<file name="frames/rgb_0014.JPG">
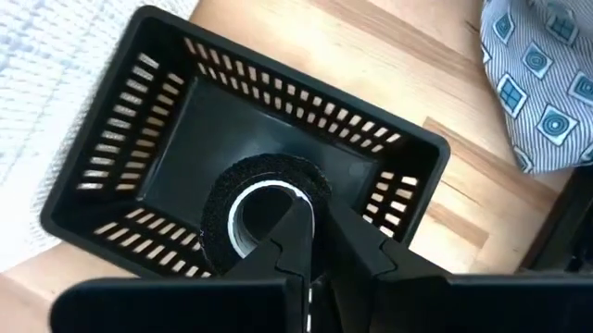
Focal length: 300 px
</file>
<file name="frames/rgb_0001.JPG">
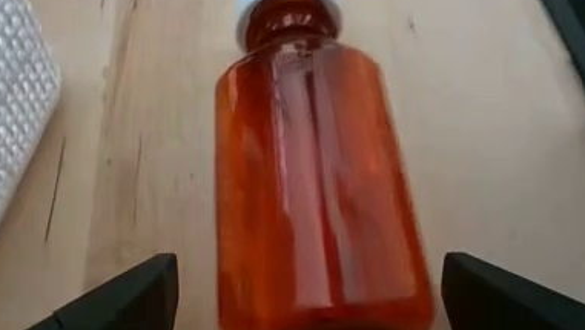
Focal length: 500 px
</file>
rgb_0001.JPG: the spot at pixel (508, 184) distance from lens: 13.0 cm
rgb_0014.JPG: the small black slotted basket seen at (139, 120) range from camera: 16.3 cm
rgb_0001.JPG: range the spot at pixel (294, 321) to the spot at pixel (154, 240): 5.2 cm
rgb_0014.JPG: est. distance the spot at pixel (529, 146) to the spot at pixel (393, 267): 17.0 cm
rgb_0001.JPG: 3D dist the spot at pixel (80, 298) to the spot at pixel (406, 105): 10.3 cm
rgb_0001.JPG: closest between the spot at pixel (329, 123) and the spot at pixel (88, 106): the spot at pixel (329, 123)
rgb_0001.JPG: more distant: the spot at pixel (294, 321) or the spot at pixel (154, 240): the spot at pixel (154, 240)
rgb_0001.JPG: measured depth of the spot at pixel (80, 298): 7.8 cm
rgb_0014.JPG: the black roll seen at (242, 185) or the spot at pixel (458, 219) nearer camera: the black roll seen at (242, 185)
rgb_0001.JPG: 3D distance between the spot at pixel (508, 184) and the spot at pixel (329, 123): 5.5 cm
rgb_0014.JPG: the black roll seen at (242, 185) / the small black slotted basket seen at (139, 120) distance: 8.9 cm
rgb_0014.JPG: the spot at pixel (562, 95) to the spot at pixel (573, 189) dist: 6.0 cm
